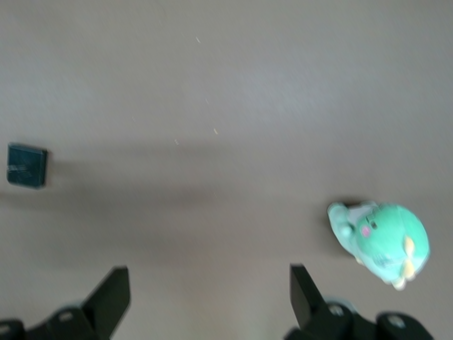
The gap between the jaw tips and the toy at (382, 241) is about 35.7 centimetres.
